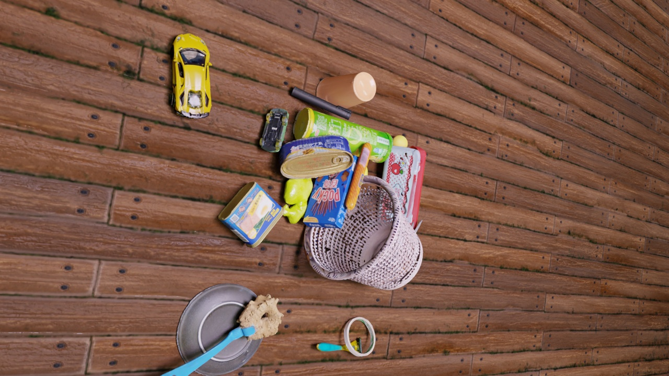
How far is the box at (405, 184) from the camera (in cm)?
111.7
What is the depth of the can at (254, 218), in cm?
92.5
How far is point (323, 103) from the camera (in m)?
0.985
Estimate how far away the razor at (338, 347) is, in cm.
106.7
